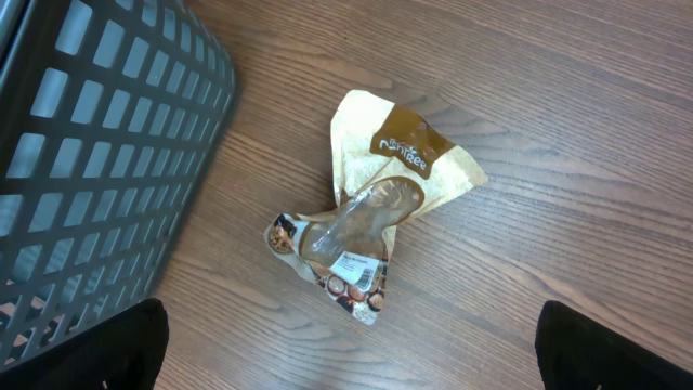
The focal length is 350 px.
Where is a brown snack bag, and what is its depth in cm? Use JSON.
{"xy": [403, 171], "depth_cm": 32.6}
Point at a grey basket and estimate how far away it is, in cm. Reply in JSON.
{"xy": [119, 85], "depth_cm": 23.4}
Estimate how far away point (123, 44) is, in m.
0.221
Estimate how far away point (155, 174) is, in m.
0.323
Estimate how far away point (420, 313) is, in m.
0.386
